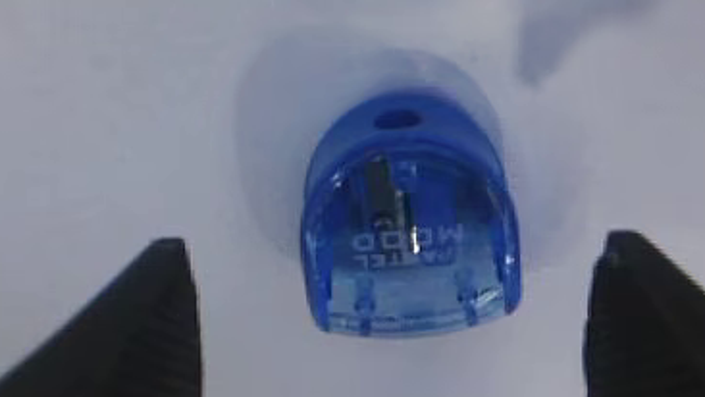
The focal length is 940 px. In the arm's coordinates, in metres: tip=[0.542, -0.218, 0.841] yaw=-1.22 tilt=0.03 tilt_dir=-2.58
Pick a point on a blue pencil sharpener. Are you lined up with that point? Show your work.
Blue pencil sharpener: at (407, 214)
Spot straight below the gripper: (384, 142)
Gap right in the image ~ 0.004 m
Gap up in the image ~ -0.012 m
Image right, in the arm's axes = (cos(yaw), sin(yaw)) = (cos(-1.22), sin(-1.22)) = (0.344, -0.939)
Image up, in the arm's axes = (-sin(yaw), cos(yaw)) = (0.939, 0.344)
Move = gap right * image right + gap up * image up = 0.004 * (0.344, -0.939) + (-0.012) * (0.939, 0.344) = (-0.010, -0.008) m
Goal = tip + move = (0.542, -0.218) + (-0.010, -0.008) = (0.532, -0.226) m
Distance to move = sqrt((-0.010)**2 + (-0.008)**2) = 0.013 m
Lined up (within 0.02 m)? 0.013 < 0.02, so yes
